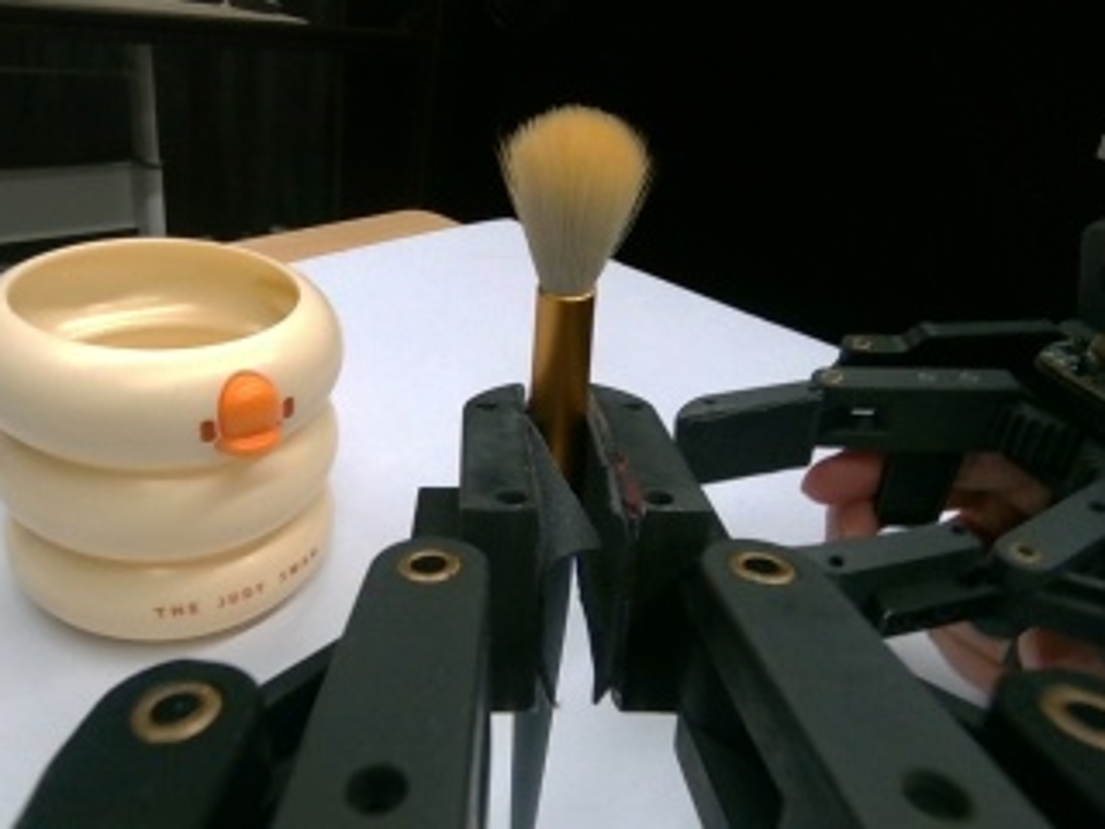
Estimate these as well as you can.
**Question:** Measured side to side, is the orange duck bill located at column 250, row 412 larger than 30mm? Reply YES or NO.
**Answer:** NO.

**Question:** In terms of distance to the camera, which is greater: the make-up brush located at column 574, row 191 or the orange duck bill located at column 250, row 412?
**Answer:** The orange duck bill.

